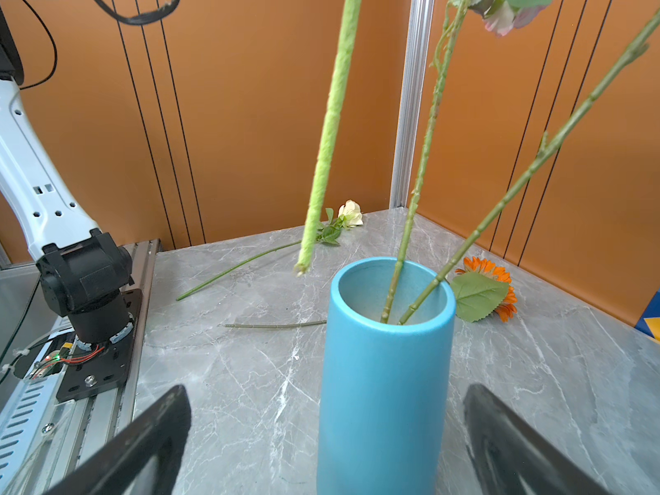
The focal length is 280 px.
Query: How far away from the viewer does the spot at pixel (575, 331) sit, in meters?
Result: Approximately 0.445 m
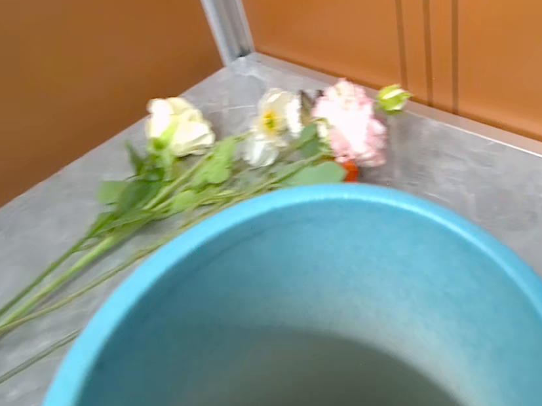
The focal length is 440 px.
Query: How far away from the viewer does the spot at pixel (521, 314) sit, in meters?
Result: Approximately 0.064 m
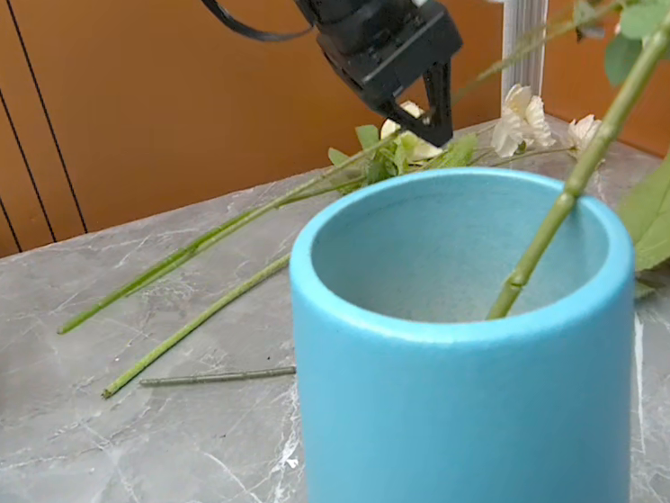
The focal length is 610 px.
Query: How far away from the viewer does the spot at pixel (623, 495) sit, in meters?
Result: Approximately 0.131 m
